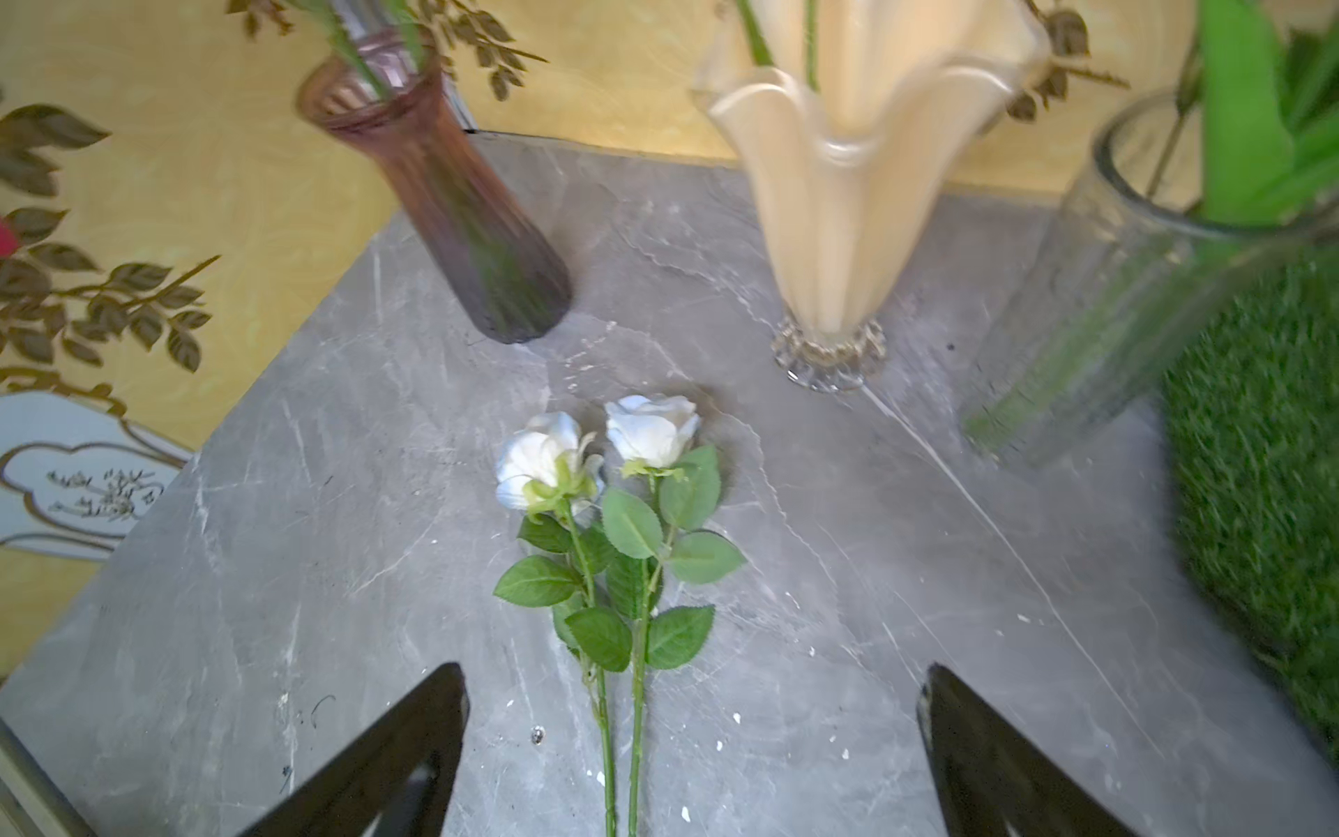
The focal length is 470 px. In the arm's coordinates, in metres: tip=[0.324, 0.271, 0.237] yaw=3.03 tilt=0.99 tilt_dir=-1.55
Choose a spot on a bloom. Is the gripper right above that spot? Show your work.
Bloom: pixel (653, 428)
Where the gripper would land: (758, 700)
Error right in the image: about -0.058 m
Error up in the image: about 0.151 m
Image right, in the arm's axes = (cos(yaw), sin(yaw)) = (cos(3.03), sin(3.03)) = (-0.994, 0.111)
Image up, in the arm's axes = (-sin(yaw), cos(yaw)) = (-0.111, -0.994)
Move = error right * image right + error up * image up = -0.058 * (-0.994, 0.111) + 0.151 * (-0.111, -0.994) = (0.041, -0.157) m
Goal = tip + move = (0.324, 0.271) + (0.041, -0.157) = (0.365, 0.114) m
Distance to move = sqrt(0.041^2 + (-0.157)^2) = 0.162 m
Lined up (within 0.02 m)? 0.162 >= 0.02, so no
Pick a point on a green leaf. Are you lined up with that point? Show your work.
Green leaf: pixel (681, 629)
Where the gripper would land: (758, 700)
Error right in the image: about -0.050 m
Error up in the image: about 0.039 m
Image right, in the arm's axes = (cos(yaw), sin(yaw)) = (cos(3.03), sin(3.03)) = (-0.994, 0.111)
Image up, in the arm's axes = (-sin(yaw), cos(yaw)) = (-0.111, -0.994)
Move = error right * image right + error up * image up = -0.050 * (-0.994, 0.111) + 0.039 * (-0.111, -0.994) = (0.045, -0.044) m
Goal = tip + move = (0.324, 0.271) + (0.045, -0.044) = (0.369, 0.227) m
Distance to move = sqrt(0.045^2 + (-0.044)^2) = 0.063 m
Lined up (within 0.02 m)? 0.063 >= 0.02, so no
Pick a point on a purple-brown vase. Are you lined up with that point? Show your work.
Purple-brown vase: pixel (504, 271)
Where the gripper would land: (758, 700)
Error right in the image: about -0.188 m
Error up in the image: about 0.293 m
Image right, in the arm's axes = (cos(yaw), sin(yaw)) = (cos(3.03), sin(3.03)) = (-0.994, 0.111)
Image up, in the arm's axes = (-sin(yaw), cos(yaw)) = (-0.111, -0.994)
Move = error right * image right + error up * image up = -0.188 * (-0.994, 0.111) + 0.293 * (-0.111, -0.994) = (0.154, -0.312) m
Goal = tip + move = (0.324, 0.271) + (0.154, -0.312) = (0.478, -0.041) m
Distance to move = sqrt(0.154^2 + (-0.312)^2) = 0.348 m
Lined up (within 0.02 m)? 0.348 >= 0.02, so no
